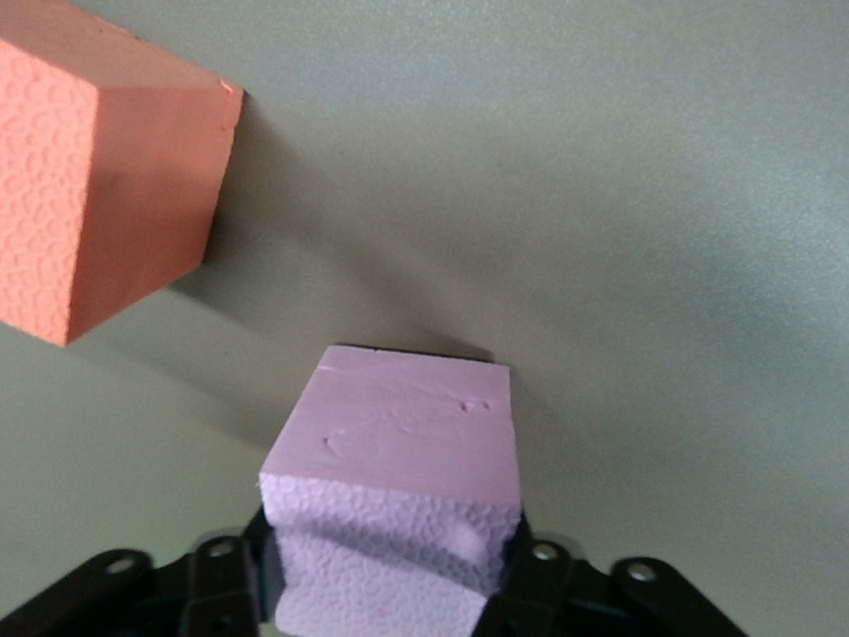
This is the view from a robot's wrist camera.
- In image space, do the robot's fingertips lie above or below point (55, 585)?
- above
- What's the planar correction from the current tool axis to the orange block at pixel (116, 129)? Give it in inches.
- 2.0 inches left and 4.2 inches up
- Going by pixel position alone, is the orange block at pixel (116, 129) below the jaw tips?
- no
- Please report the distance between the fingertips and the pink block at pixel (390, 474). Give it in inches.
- 2.0 inches
